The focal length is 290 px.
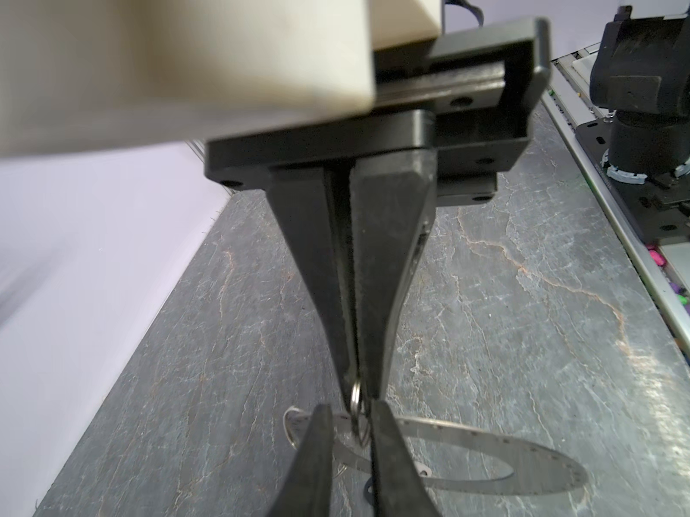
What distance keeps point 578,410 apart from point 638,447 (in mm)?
33

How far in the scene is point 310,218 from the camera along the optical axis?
83 mm

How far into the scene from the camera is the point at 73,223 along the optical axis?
50.4cm

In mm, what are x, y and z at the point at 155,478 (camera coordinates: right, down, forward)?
(-220, 239, 340)

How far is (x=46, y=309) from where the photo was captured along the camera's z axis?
457 millimetres

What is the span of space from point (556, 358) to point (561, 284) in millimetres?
71

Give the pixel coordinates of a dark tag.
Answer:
(368, 487)

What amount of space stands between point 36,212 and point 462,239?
64.9 centimetres

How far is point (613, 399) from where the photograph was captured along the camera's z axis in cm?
21.3

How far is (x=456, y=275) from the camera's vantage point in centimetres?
33.2

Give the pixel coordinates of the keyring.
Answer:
[487,441]

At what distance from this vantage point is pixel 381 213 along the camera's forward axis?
7.7cm

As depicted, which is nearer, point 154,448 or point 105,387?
point 154,448

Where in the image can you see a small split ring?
[356, 399]

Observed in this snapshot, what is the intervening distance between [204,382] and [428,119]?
0.43 metres

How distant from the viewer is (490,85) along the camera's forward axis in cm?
7.1

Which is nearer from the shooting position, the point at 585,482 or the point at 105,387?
the point at 585,482

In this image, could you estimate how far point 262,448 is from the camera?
30.5 centimetres

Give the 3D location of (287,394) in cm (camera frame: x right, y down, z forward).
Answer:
(-6.5, 14.4, 33.2)

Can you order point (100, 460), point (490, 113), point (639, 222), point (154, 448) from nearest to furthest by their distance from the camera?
point (490, 113)
point (639, 222)
point (154, 448)
point (100, 460)
